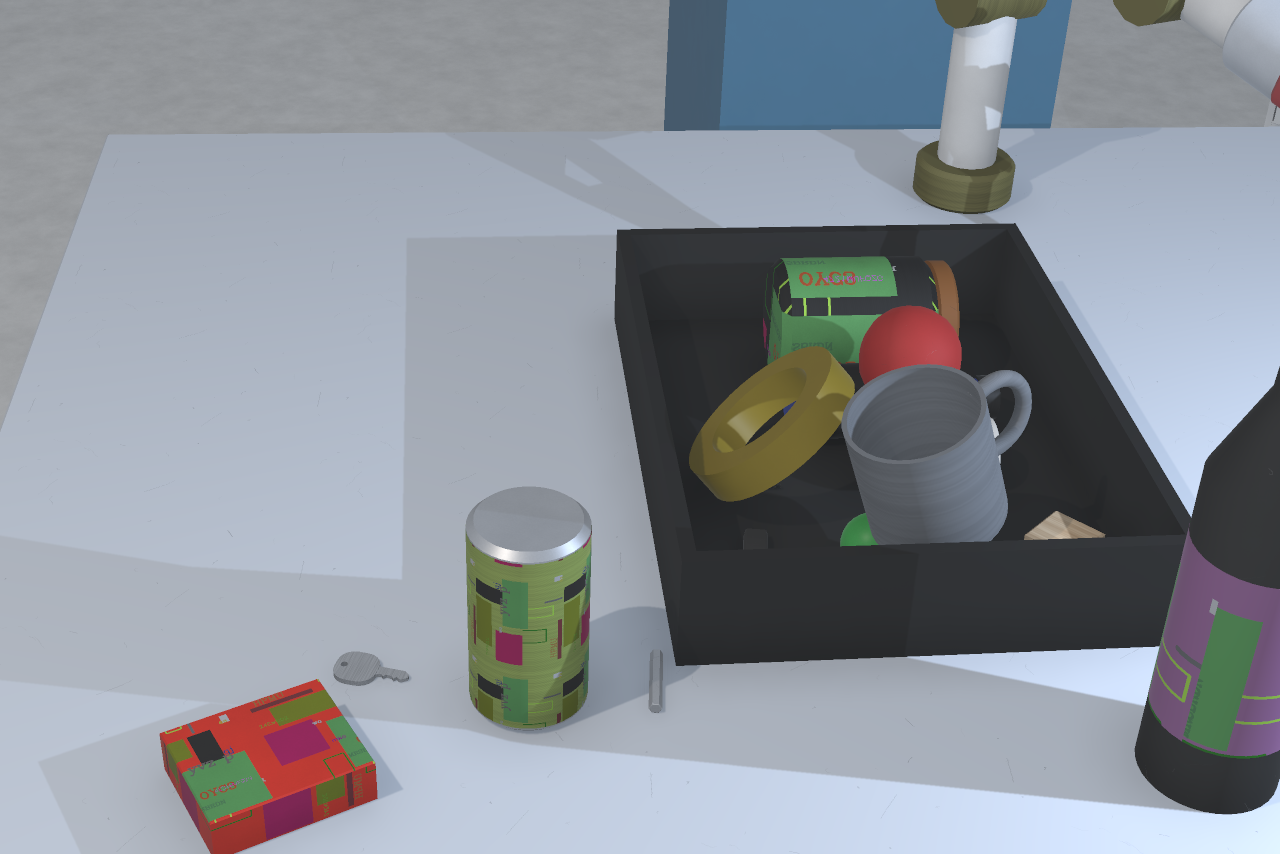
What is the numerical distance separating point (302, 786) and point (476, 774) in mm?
96

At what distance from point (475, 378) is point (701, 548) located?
0.25m

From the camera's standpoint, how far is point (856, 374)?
1218 millimetres

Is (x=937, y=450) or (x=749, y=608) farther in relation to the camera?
(x=937, y=450)

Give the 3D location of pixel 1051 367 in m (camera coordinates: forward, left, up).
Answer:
(1.264, -0.286, 0.041)

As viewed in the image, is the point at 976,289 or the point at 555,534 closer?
the point at 555,534

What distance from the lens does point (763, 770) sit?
975 mm

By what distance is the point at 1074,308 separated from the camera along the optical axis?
1.41 m

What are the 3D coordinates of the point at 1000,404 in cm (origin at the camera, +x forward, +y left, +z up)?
(128.6, -25.4, 1.6)

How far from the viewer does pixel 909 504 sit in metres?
1.03

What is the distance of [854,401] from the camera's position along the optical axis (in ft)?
3.46

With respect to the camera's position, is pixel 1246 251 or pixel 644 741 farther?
pixel 1246 251

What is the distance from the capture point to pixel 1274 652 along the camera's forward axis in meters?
0.90

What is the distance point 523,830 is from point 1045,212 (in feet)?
2.75

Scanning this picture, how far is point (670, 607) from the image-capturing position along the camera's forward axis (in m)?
1.06

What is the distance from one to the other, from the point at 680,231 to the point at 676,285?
0.141ft

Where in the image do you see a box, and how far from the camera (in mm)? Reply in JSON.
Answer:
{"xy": [268, 768], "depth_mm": 926}

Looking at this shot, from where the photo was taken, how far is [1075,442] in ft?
4.00
